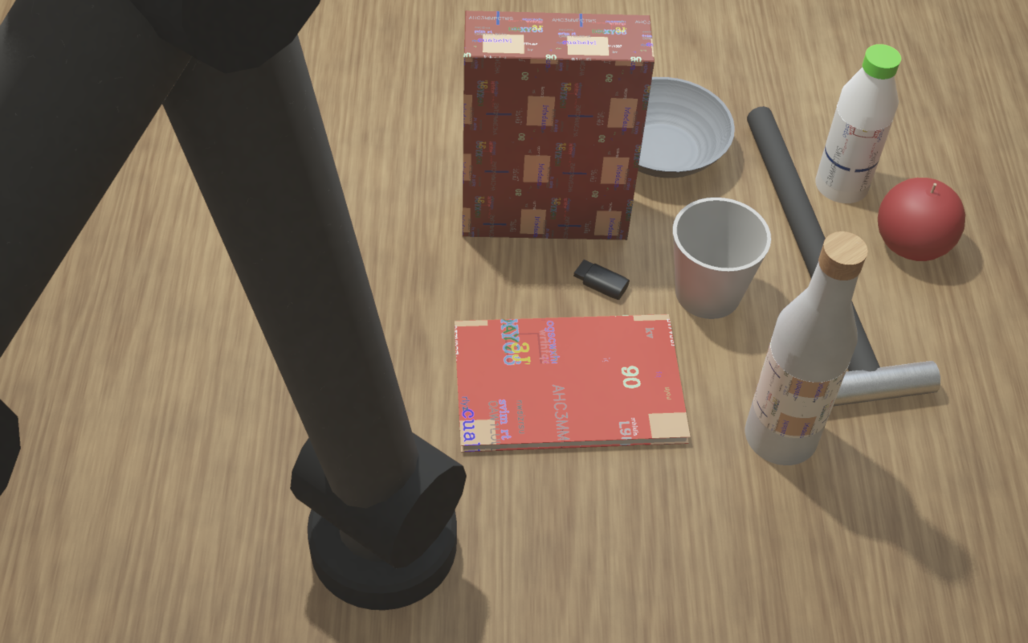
Input: If I drew a straight line from point <253, 258> to the bottle at <808, 358>, how long would it be?
Output: My estimate is 475 millimeters.
Input: Compute the depth of the book at <569, 383> in camera coordinates.
Output: Estimated at 1133 millimeters.
Input: Estimate depth: the hammer at <809, 243>.
Output: It's about 1220 millimeters away.
Input: Looking at this photo, what's the depth of the bottle at <808, 358>?
Output: The depth is 994 millimeters.
